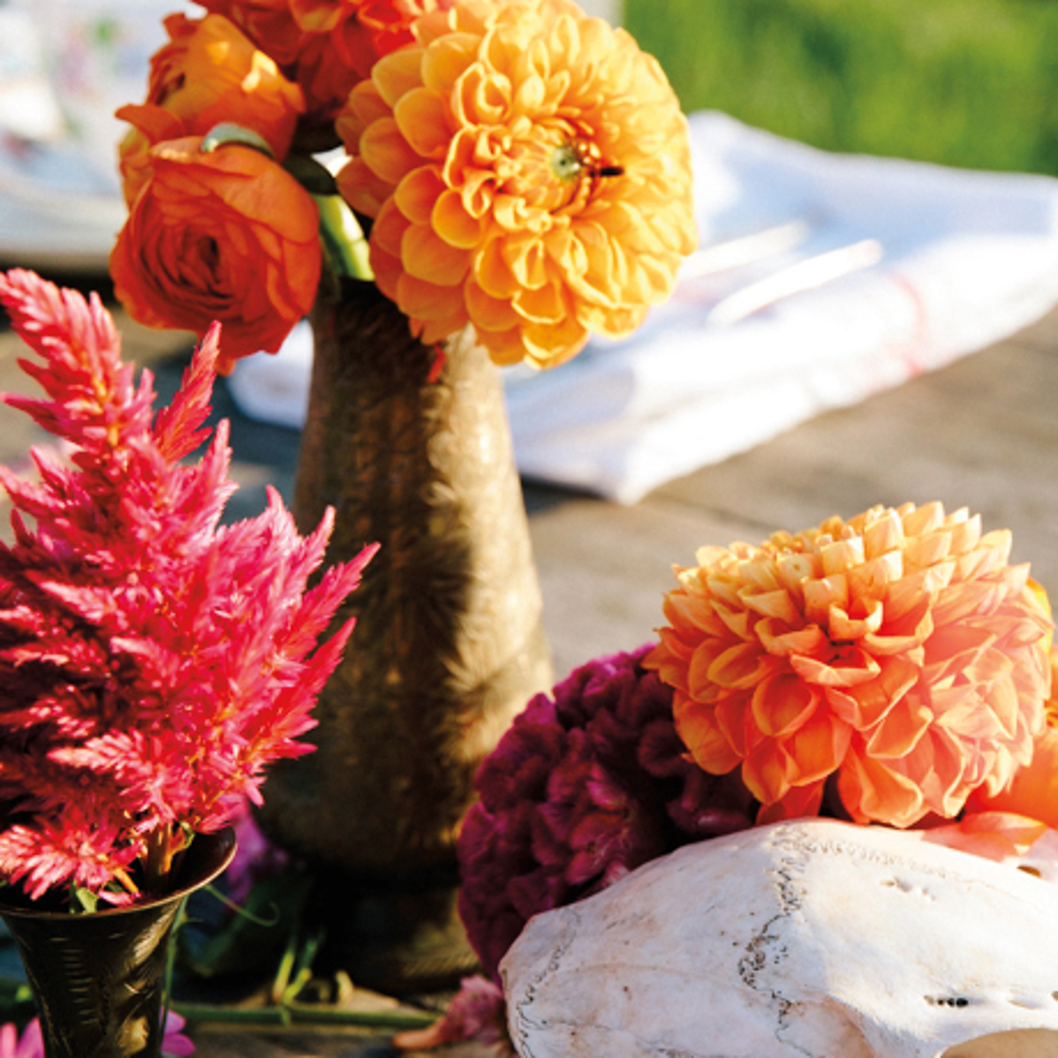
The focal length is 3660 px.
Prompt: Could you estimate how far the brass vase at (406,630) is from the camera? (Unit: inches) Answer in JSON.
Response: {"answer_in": 32.6}

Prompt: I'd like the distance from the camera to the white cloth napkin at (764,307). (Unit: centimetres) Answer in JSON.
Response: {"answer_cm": 119.8}

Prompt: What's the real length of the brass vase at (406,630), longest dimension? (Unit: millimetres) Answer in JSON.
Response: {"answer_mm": 154}

